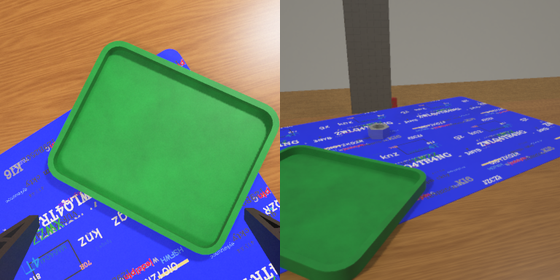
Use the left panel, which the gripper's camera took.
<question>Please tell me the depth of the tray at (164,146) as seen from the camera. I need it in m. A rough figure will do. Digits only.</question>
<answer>0.43</answer>
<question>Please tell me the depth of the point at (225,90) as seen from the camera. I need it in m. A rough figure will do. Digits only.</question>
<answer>0.41</answer>
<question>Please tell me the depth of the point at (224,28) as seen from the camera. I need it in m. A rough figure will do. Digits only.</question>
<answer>0.44</answer>
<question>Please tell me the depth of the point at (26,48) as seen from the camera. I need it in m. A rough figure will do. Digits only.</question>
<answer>0.47</answer>
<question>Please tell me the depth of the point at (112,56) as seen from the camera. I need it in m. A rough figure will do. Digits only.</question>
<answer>0.45</answer>
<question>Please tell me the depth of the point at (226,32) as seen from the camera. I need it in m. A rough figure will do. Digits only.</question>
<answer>0.44</answer>
